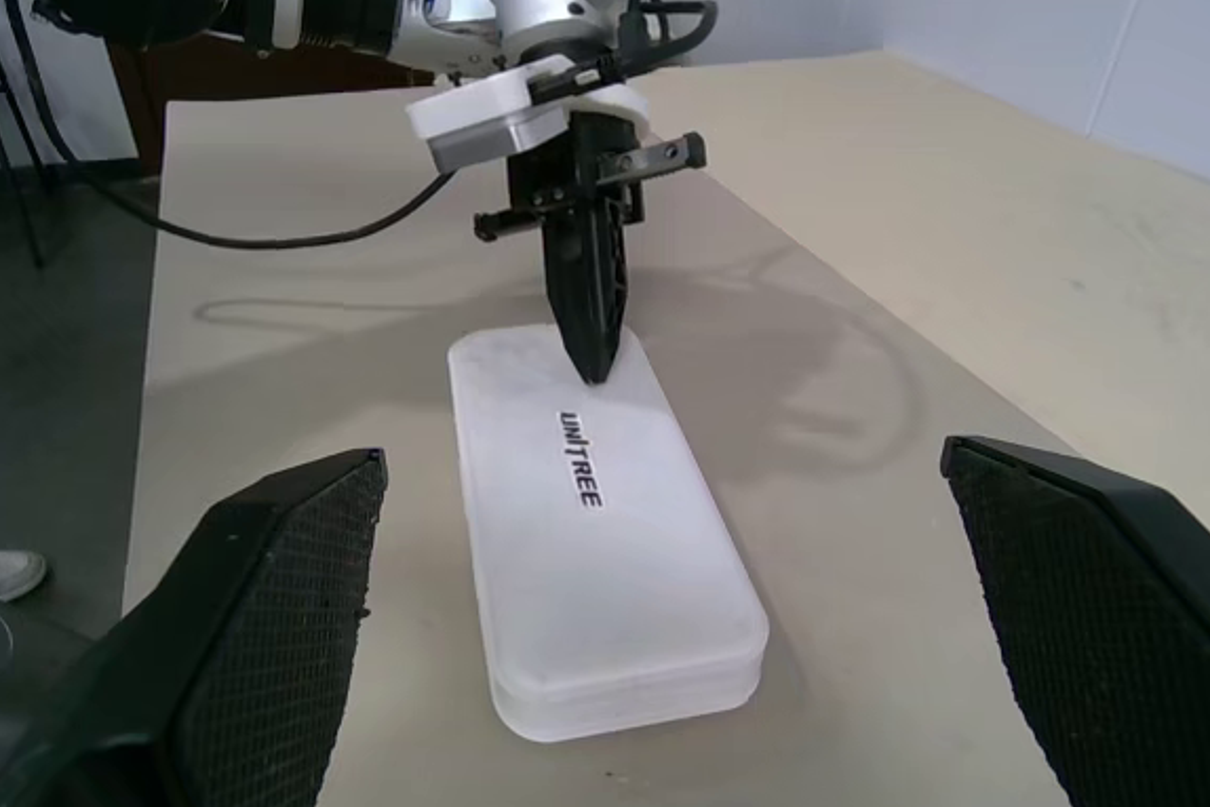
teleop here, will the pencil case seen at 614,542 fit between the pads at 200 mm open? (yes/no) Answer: yes
